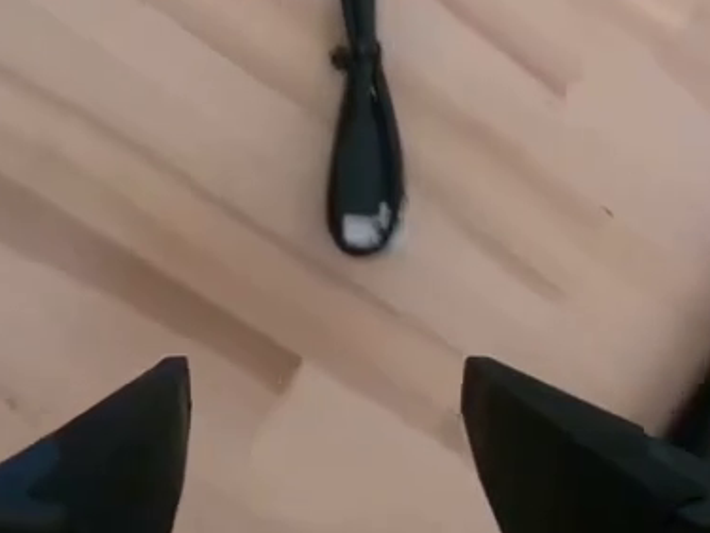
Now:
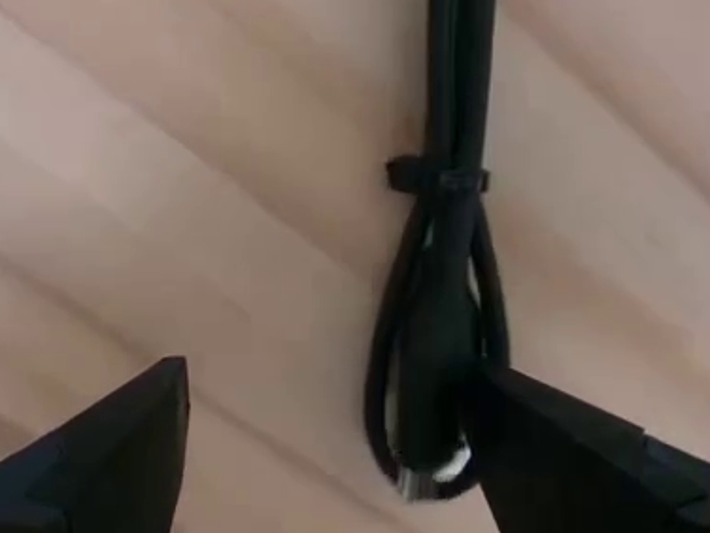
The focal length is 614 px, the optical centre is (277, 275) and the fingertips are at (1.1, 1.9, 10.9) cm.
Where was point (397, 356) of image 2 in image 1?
[339, 166]
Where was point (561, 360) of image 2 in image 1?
[446, 165]
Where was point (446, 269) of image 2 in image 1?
[359, 106]
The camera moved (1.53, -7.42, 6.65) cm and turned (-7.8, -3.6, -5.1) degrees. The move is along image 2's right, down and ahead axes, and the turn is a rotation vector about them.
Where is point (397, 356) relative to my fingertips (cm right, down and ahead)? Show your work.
Same point in image 1: (339, 166)
Lens distortion: small
Corrected for the turn = (339, 166) rotated by (7.8, 3.6, 5.1) degrees = (395, 84)
Disparity in y = 84 − 356 = -272 px
Pixels from centre = 84 − 275 = -191 px
Depth = (focal length × move down − pixels from centre × move ahead) ÷ disparity = (614 × (-7.42) − (-191) × 6.65) ÷ (-272) = (-4555.88 − (-1270.15)) ÷ (-272) = -3285.73 ÷ (-272) = 12.1 cm
Right of the camera = (x − centre x) × depth ÷ focal length = (397 − 277) × 12.1 ÷ 614 = 2.4 cm
Down from the camera = (y − centre y) × depth ÷ focal length = (356 − 275) × 12.1 ÷ 614 = 1.6 cm
From the fingertips = (right, down, depth) − fingertips = (2.4, 1.6, 12.1) − (1.1, 1.9, 10.9) = (1.3, -0.3, 1.2) cm
Between the fingers? maybe
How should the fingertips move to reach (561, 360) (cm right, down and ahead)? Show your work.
Same point in image 1: (446, 165)
Lens distortion: small
Corrected for the turn = (446, 165) rotated by (7.8, 3.6, 5.1) degrees = (508, 91)
Disparity in y = 91 − 360 = -269 px
Pixels from centre = 91 − 275 = -184 px
Depth = (focal length × move down − pixels from centre × move ahead) ÷ disparity = (614 × (-7.42) − (-184) × 6.65) ÷ (-269) = (-4555.88 − (-1223.6)) ÷ (-269) = -3332.28 ÷ (-269) = 12.4 cm
Right of the camera = (x − centre x) × depth ÷ focal length = (561 − 277) × 12.4 ÷ 614 = 5.7 cm
Down from the camera = (y − centre y) × depth ÷ focal length = (360 − 275) × 12.4 ÷ 614 = 1.7 cm
From the fingertips = (right, down, depth) − fingertips = (5.7, 1.7, 12.4) − (1.1, 1.9, 10.9) = (4.6, -0.2, 1.5) cm
Between the fingers? maybe
